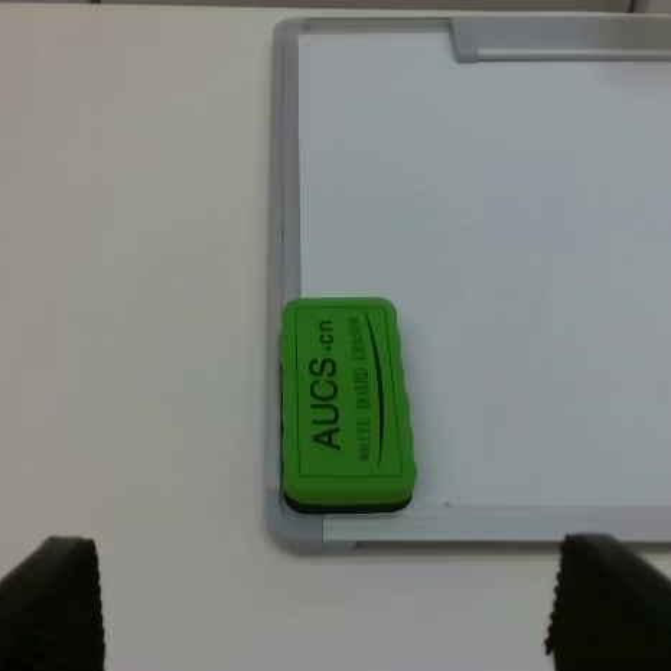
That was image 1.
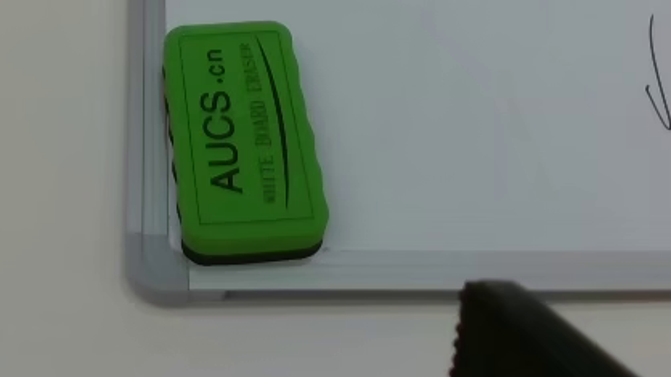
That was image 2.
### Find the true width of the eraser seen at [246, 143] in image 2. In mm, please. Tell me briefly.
Maybe 61 mm.

